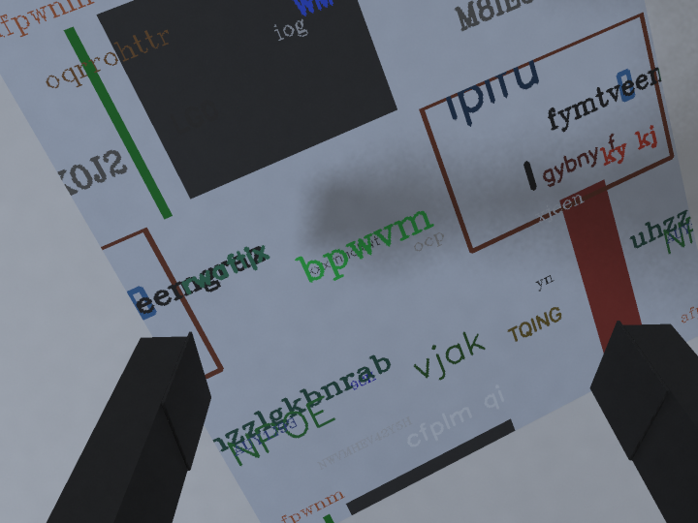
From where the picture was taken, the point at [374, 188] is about 165 millimetres away.
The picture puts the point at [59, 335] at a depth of 154 millimetres.
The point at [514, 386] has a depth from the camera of 192 millimetres.
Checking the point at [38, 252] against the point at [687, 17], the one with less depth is the point at [38, 252].
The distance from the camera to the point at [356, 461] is 185 millimetres.
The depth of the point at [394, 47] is 157 millimetres.
